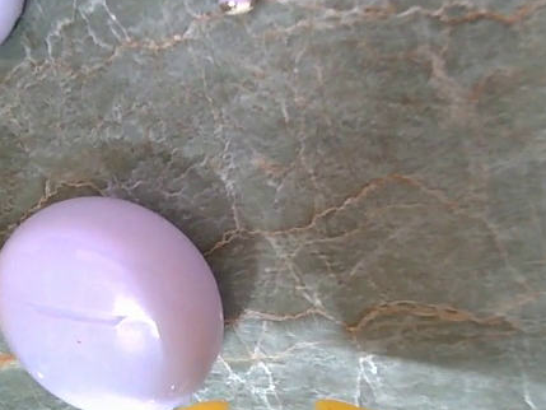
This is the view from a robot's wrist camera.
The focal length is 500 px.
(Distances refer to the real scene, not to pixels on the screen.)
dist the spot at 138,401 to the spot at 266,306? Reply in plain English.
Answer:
Roughly 1.3 in.
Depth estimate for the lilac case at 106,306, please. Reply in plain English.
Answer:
Close to 3.6 in.
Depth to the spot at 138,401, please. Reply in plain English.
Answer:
Looks like 3.8 in.
